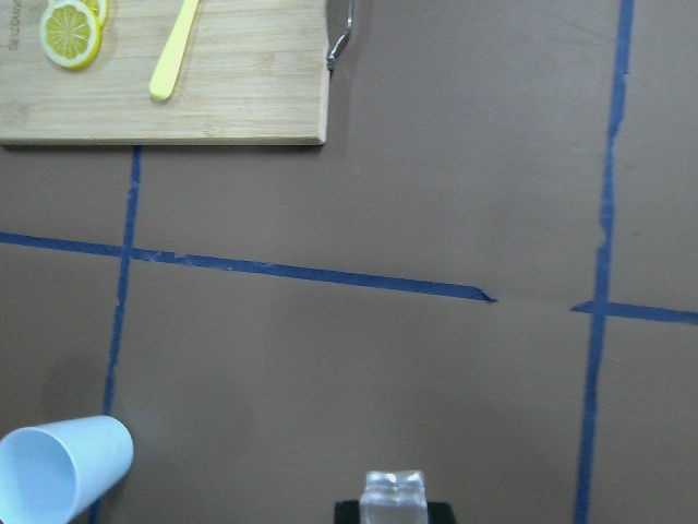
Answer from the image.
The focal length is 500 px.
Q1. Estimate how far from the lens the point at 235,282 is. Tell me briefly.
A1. Estimated at 43.0 cm.

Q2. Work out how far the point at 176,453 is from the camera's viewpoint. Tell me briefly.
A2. The depth is 43.1 cm.

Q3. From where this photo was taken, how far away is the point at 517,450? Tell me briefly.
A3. The point at 517,450 sits about 37.8 cm away.

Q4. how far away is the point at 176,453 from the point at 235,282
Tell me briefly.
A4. 15.5 cm or so.

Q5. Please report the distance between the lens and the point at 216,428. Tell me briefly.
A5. I'd estimate 42.5 cm.

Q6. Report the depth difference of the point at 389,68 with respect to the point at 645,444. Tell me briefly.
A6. Roughly 5.4 cm.

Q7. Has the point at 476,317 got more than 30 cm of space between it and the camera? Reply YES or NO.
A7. YES

